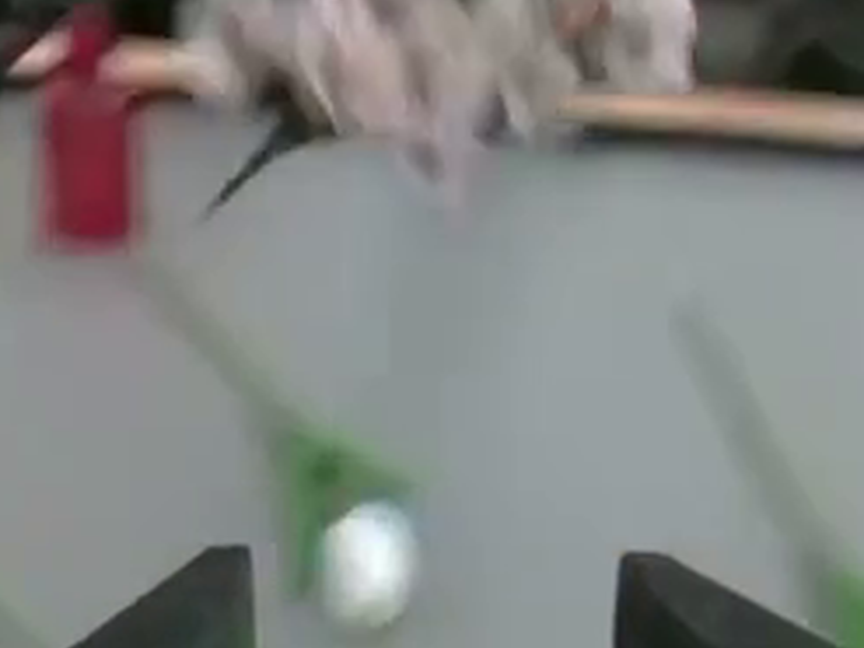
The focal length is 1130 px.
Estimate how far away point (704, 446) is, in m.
0.548
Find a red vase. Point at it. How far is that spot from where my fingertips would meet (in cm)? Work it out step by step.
Where the fingertips would meet: at (448, 589), depth ≈ 10.9 cm
Red vase: at (89, 176), depth ≈ 64.4 cm
Forward = object depth − fingertip depth = 64.4 − 10.9 = 53.5 cm
Right of the fingertips ≈ -15.2 cm
Down from the fingertips ≈ -14.3 cm
Total distance = √(forward² + right² + down²) = √(53.5² + (-15.2)² + (-14.3)²) = 57.4 cm
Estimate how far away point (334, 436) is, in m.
0.535
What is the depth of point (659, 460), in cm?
53.7
